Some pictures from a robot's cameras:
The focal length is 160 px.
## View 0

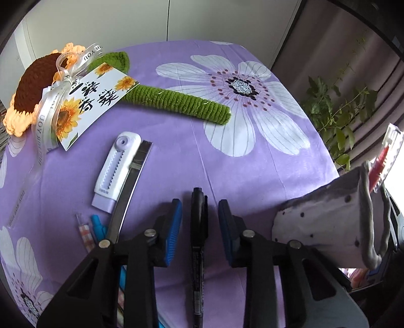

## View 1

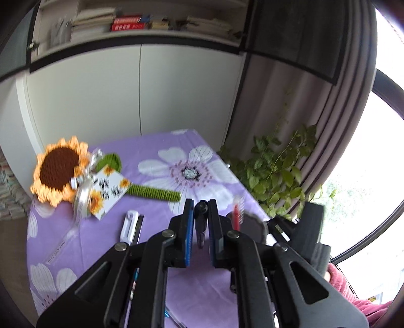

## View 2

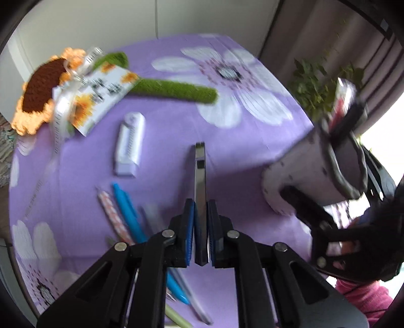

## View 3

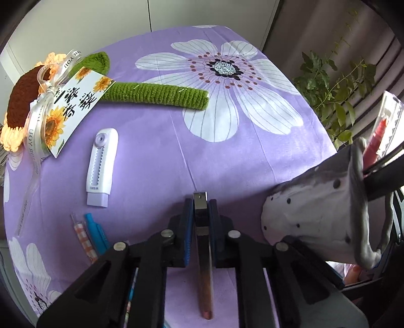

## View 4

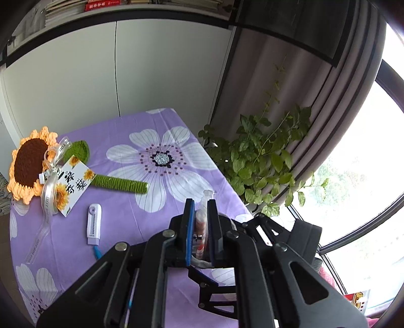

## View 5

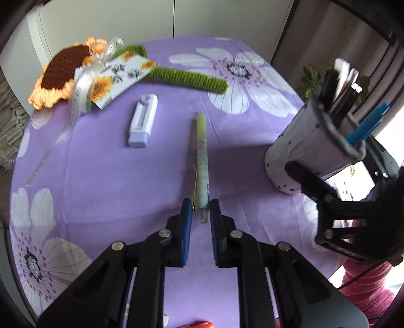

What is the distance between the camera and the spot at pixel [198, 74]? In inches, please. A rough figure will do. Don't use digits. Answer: eight inches
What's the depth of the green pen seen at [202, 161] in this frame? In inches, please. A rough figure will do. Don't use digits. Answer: six inches
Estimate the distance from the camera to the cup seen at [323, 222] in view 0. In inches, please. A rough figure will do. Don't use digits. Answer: three inches
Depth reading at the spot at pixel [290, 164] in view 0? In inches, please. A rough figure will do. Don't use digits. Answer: seven inches
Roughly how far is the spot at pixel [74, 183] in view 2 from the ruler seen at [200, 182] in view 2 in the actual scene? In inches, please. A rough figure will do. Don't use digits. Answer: six inches
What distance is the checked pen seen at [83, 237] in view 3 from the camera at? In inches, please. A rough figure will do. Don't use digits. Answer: four inches
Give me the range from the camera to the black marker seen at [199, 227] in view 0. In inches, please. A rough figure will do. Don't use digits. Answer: four inches
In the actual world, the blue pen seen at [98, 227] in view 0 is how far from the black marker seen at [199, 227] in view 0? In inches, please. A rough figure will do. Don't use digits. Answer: three inches
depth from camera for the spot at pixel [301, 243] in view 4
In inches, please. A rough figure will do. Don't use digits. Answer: three inches
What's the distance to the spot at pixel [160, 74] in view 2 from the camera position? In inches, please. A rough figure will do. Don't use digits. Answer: nine inches
